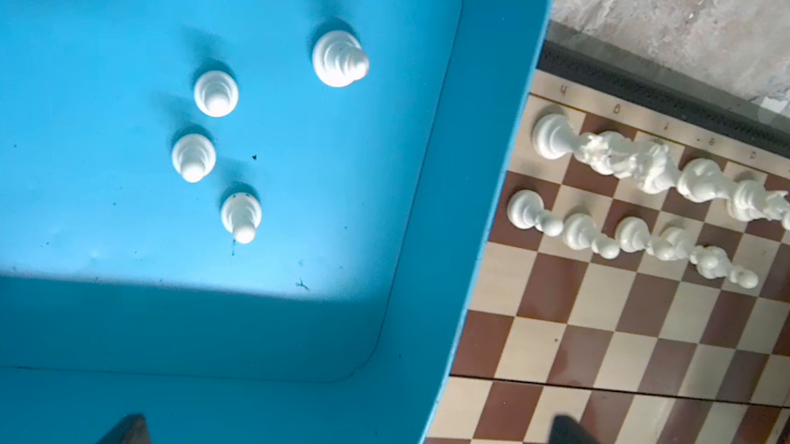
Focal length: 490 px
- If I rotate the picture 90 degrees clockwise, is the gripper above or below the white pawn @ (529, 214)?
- Above.
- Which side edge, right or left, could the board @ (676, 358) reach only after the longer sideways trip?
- Left.
